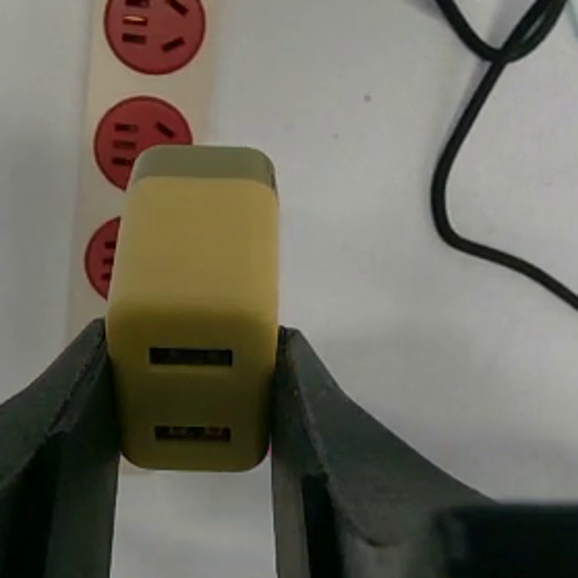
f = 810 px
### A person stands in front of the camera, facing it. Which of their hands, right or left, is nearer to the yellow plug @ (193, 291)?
right

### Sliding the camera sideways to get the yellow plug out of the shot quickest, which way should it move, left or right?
right

